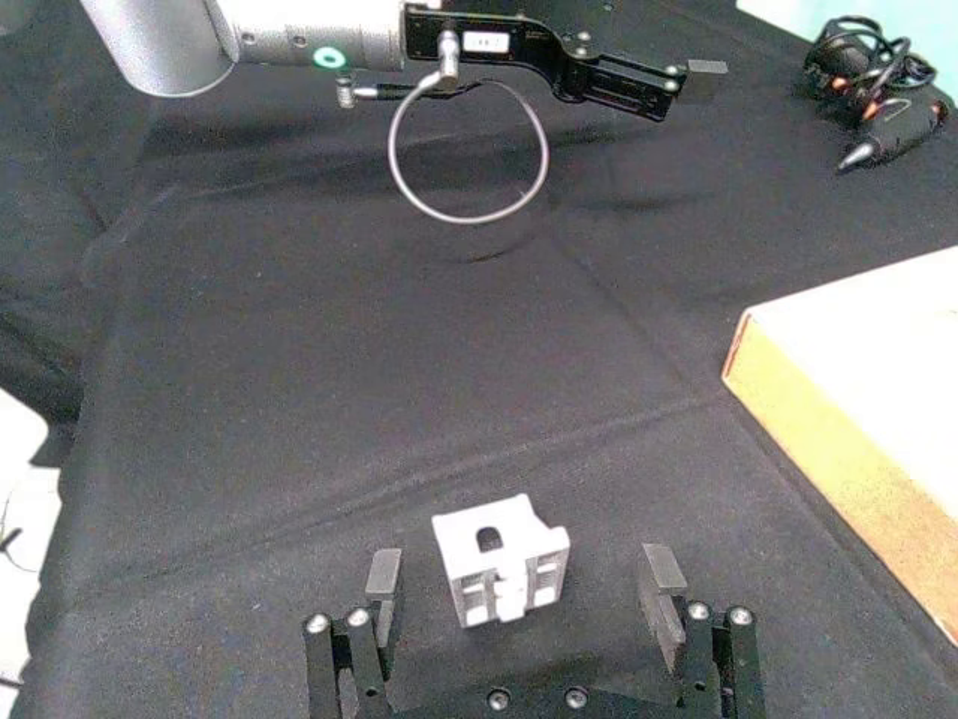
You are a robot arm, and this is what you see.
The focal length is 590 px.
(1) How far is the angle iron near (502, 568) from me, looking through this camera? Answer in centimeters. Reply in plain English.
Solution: In camera coordinates, the angle iron near (502, 568) has a depth of 16.7 centimeters.
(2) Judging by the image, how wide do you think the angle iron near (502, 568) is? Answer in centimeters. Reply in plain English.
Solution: A grasp on the angle iron near (502, 568) requires a jaw opening of about 3.6 centimeters.
